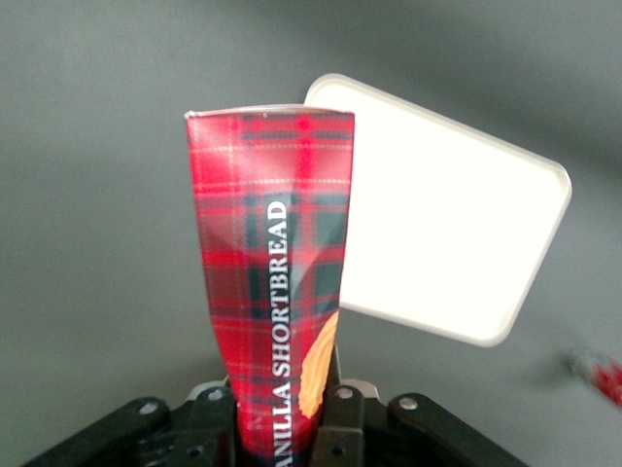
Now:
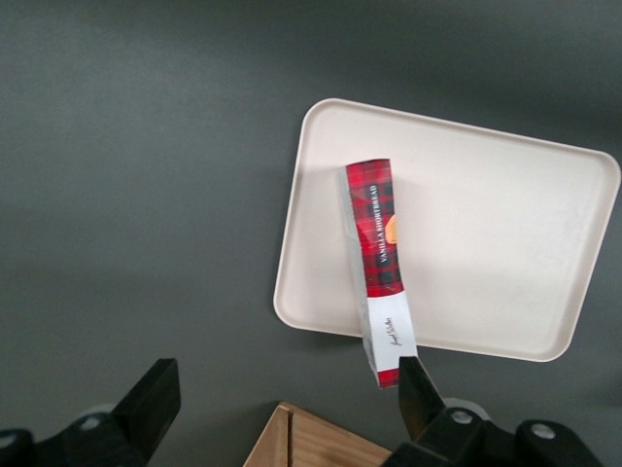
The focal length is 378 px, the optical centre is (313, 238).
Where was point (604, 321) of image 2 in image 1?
[542, 317]
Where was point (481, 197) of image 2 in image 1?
[456, 190]
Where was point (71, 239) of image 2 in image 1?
[65, 169]
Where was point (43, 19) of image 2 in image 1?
out of view
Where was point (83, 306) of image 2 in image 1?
[67, 236]
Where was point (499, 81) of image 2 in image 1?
[488, 88]
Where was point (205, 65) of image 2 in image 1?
[224, 22]
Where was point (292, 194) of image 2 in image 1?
hidden
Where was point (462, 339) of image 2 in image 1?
[419, 316]
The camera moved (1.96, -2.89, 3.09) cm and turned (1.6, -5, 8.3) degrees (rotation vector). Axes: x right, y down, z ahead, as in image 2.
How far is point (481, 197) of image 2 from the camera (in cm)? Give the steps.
In image 1: (456, 190)
Lens distortion: small
Corrected for the turn = (456, 190) rotated by (-1.6, 5, -8.3) degrees = (486, 176)
Disparity in y = 176 - 197 = -21 px
Pixels from centre = 176 - 238 = -62 px
Depth = (focal length * move down - pixels from centre * move ahead) / disparity = (378 * (-2.89) - (-62) * 3.09) / (-21) = (-1092.42 - (-191.58)) / (-21) = -900.84 / (-21) = 42.9 cm
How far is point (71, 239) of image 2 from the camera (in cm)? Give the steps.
In image 1: (65, 169)
Lens distortion: small
Corrected for the turn = (65, 169) rotated by (-1.6, 5, -8.3) degrees = (104, 215)
Disparity in x = 104 - 71 = 33 px
Pixels from centre = 104 - 313 = -209 px
Depth = (focal length * move right - pixels from centre * move ahead) / disparity = (378 * 1.96 - (-209) * 3.09) / 33 = (740.88 - (-645.81)) / 33 = 1386.69 / 33 = 42.0 cm
